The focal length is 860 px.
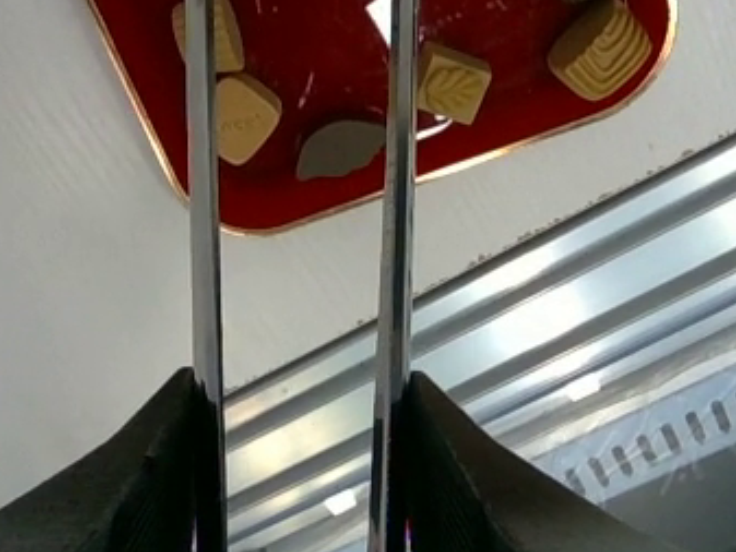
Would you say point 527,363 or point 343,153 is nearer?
point 343,153

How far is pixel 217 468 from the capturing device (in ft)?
0.462

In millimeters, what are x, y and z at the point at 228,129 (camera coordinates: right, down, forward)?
(-46, -48, 280)

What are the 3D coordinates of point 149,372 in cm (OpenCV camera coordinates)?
(-8.6, 3.8, 33.2)

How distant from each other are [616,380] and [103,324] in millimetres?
204

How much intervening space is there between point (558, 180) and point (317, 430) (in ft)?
0.451

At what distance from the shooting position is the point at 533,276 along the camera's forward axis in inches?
12.93

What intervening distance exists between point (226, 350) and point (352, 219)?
0.238 ft

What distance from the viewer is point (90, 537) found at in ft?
0.251

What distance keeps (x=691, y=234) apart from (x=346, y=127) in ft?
0.456

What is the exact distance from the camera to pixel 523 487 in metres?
0.095

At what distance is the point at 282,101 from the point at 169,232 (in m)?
0.064

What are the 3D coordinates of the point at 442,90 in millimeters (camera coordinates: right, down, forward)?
(23, -59, 275)

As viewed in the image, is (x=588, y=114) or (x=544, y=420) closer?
(x=588, y=114)

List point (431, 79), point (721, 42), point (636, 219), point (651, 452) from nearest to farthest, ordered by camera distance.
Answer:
point (431, 79) < point (721, 42) < point (636, 219) < point (651, 452)

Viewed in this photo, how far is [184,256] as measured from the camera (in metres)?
0.312

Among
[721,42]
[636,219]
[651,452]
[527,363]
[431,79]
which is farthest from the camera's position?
[651,452]

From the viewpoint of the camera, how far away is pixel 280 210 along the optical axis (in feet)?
0.949

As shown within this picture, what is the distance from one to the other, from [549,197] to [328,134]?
3.42 inches

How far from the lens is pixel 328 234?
12.35 inches

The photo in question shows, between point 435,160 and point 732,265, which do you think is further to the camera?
point 732,265

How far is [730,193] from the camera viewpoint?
1.050 feet

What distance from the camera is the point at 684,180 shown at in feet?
1.039
